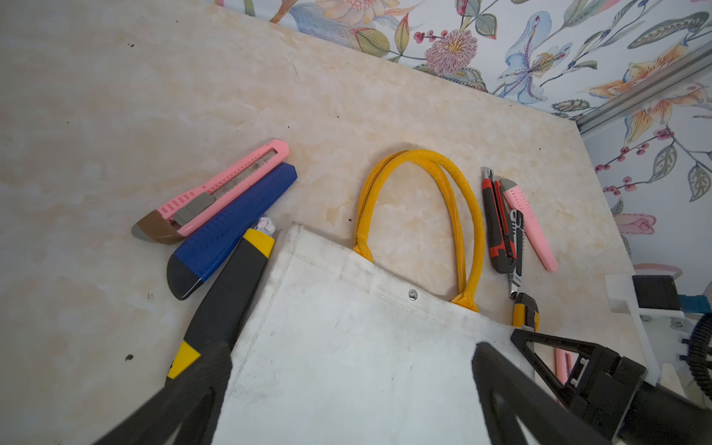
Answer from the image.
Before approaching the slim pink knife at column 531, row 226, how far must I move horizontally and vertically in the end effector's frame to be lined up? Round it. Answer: right by 29 centimeters, down by 11 centimeters
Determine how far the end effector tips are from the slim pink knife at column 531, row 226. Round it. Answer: 42 centimeters
